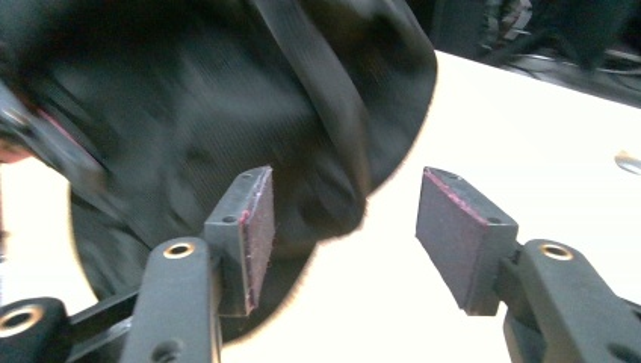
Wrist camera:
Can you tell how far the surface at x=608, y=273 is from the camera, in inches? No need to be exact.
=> The depth is 9 inches.
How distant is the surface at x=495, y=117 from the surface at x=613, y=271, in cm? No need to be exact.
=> Around 19 centimeters, point to point.
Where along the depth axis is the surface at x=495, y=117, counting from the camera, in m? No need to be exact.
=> It's 0.36 meters away.
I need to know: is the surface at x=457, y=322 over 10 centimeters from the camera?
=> Yes.
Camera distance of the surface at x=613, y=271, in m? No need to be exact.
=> Roughly 0.22 meters from the viewpoint.
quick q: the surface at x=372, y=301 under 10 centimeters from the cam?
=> No.
